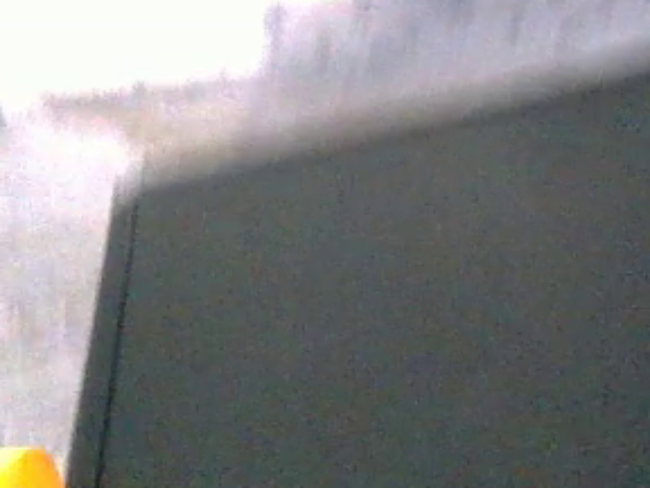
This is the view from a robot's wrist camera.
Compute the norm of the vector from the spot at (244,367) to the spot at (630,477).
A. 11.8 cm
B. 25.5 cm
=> A
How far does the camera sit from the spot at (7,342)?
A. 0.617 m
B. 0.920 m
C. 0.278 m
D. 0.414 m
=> D
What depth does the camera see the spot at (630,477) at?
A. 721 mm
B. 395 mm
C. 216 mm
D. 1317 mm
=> C
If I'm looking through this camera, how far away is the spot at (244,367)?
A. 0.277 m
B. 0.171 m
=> A
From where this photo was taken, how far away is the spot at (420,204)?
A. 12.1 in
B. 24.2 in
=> A
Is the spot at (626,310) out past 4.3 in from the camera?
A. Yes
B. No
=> A
